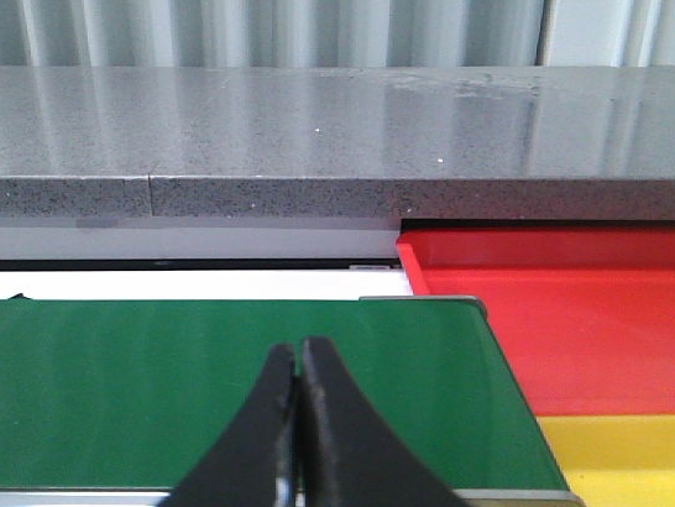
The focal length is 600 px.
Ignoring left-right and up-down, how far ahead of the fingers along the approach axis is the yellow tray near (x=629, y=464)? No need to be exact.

Roughly 17 centimetres.

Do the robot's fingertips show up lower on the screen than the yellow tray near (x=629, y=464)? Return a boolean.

False.

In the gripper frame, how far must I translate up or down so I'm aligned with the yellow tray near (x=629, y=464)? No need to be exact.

Go 17 centimetres down.

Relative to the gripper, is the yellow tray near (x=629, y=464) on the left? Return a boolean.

False

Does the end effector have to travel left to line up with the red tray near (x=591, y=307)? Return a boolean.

False

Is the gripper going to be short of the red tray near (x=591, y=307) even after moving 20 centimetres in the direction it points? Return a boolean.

True

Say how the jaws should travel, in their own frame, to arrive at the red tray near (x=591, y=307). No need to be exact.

The gripper should go 24 centimetres right, 17 centimetres down and 33 centimetres forward.

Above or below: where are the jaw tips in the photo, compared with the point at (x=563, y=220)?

The jaw tips appear below the point at (x=563, y=220) in the photo.

